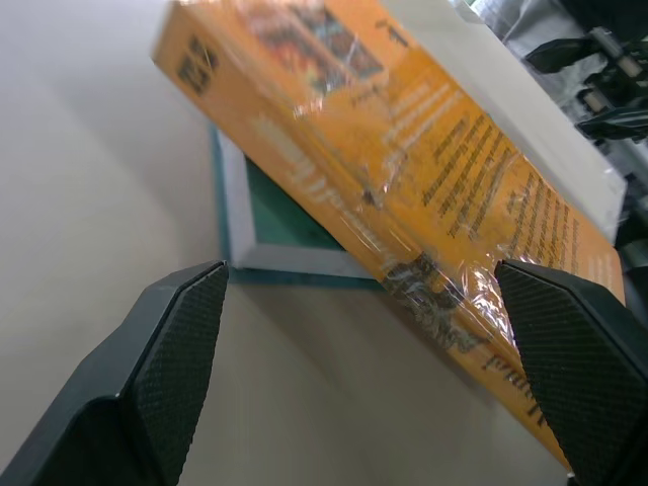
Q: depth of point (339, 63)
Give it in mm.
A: 154 millimetres
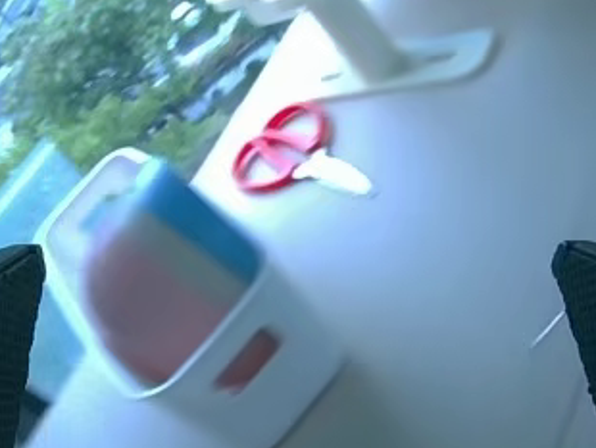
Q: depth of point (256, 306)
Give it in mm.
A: 355 millimetres
